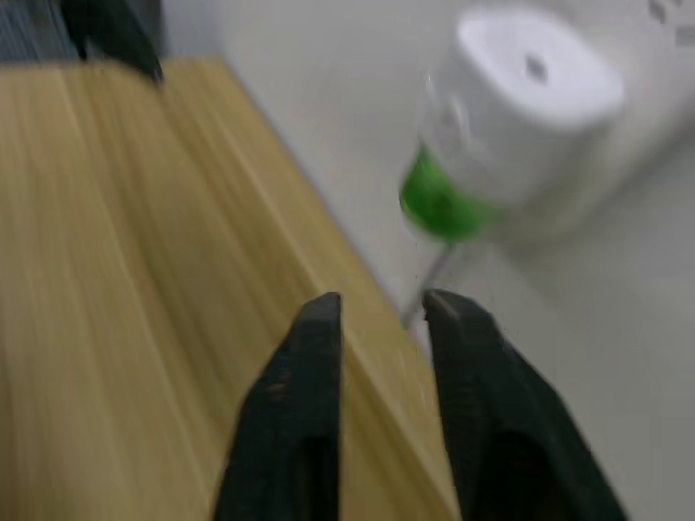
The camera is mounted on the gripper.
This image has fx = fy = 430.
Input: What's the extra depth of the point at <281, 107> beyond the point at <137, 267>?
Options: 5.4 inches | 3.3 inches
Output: 5.4 inches
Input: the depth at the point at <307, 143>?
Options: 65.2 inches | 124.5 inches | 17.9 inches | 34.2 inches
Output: 17.9 inches
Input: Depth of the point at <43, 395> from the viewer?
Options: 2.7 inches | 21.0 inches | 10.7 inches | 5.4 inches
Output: 10.7 inches
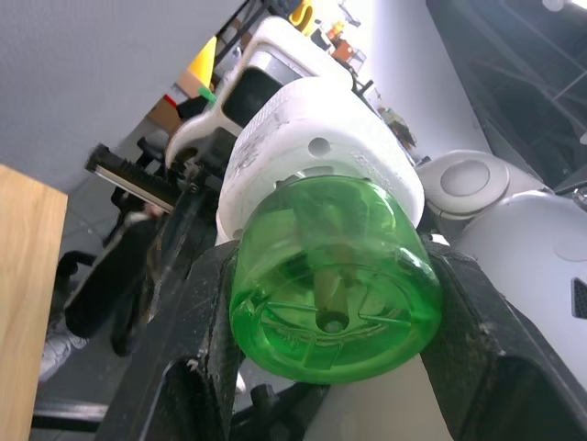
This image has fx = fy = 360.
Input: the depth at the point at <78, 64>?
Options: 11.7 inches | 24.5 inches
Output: 24.5 inches
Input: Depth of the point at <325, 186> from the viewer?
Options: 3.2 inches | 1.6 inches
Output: 3.2 inches
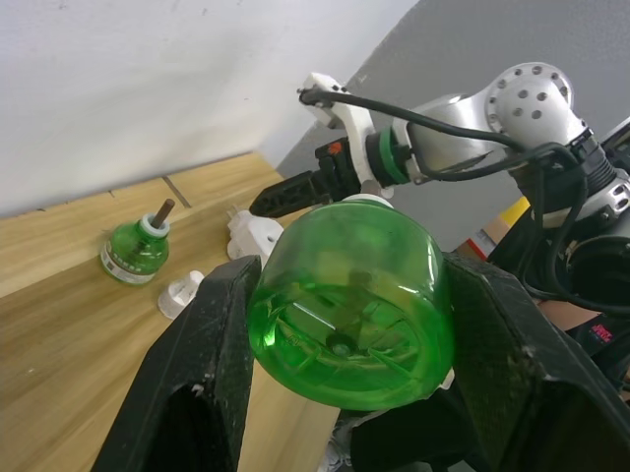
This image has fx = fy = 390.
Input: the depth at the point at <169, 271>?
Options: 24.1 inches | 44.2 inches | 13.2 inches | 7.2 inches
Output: 13.2 inches
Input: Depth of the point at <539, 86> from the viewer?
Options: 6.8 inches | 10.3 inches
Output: 10.3 inches
